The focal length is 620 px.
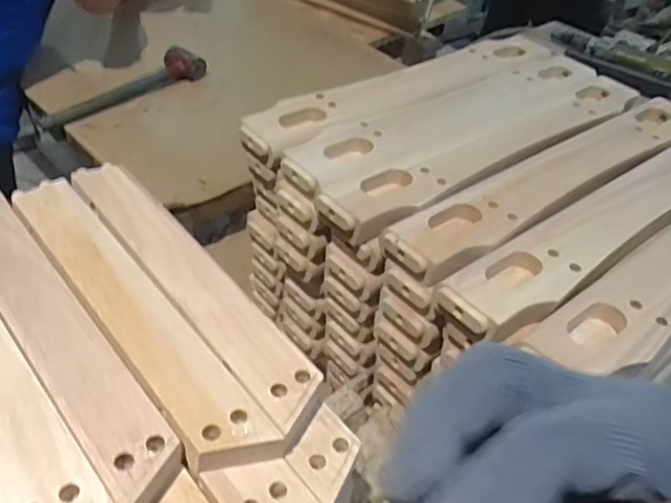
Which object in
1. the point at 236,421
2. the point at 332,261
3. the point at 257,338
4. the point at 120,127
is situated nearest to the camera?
the point at 236,421

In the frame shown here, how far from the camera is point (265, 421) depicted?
349 millimetres

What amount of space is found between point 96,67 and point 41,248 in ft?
2.83

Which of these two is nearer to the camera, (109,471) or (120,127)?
(109,471)

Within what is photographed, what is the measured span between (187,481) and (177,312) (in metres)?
0.11

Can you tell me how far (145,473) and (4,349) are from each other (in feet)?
0.41

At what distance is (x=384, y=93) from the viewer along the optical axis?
0.75m

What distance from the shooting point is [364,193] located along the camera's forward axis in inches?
22.95

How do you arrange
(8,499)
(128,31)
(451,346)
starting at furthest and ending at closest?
(128,31) > (451,346) > (8,499)

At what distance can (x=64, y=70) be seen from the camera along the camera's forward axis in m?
1.18

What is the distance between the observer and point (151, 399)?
0.35 metres

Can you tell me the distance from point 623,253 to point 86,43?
1160 millimetres

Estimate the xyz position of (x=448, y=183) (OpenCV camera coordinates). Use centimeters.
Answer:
(11.0, -6.7, 61.0)

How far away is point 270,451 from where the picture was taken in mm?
344

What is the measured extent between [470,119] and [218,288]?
42.3 cm

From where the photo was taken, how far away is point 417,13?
4.906 feet

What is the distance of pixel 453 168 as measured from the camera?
0.63 m

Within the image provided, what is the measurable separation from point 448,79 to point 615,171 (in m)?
0.24

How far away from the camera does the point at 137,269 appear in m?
0.43

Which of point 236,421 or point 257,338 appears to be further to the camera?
point 257,338

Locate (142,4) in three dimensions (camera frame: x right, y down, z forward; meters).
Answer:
(-0.454, -0.580, 1.449)

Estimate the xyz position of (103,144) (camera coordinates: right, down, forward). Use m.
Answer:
(-0.362, -0.167, 0.963)

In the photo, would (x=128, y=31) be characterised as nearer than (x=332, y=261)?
No
